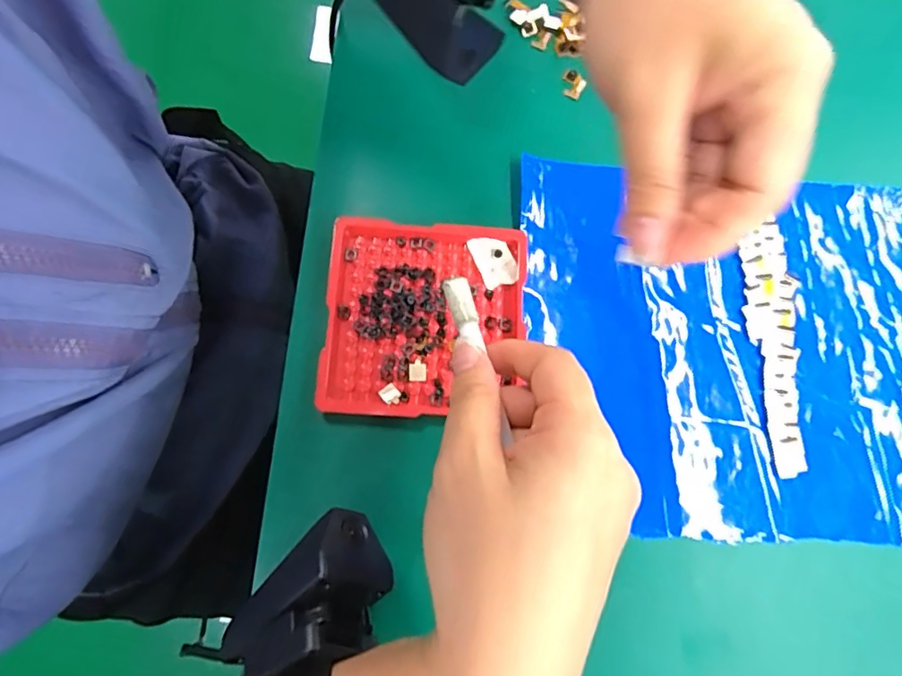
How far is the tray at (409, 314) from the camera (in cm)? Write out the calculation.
Edges: (326, 325), (524, 327)
Actual size ≈ 10.1 cm
Size in pixels = √((524 − 326)² + (327 − 325)²) = 198 px
Focal length ≈ 560 px
Depth = focal length × actual size / size in pixels = 560 × 10.1 / 198 = 28.6 cm
